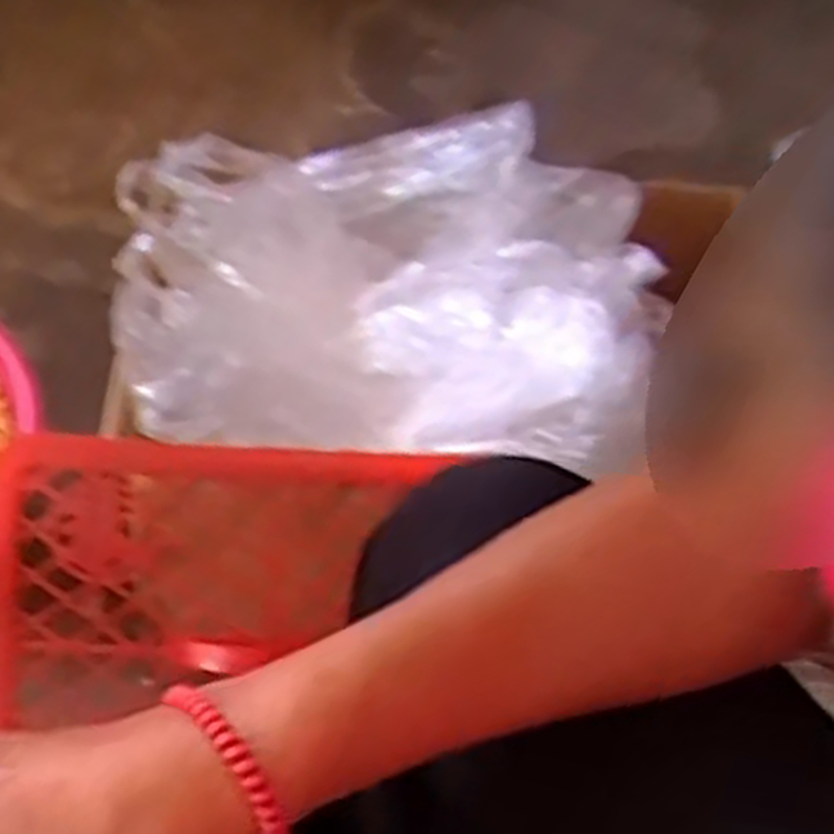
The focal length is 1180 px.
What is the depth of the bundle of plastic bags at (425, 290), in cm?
82.5
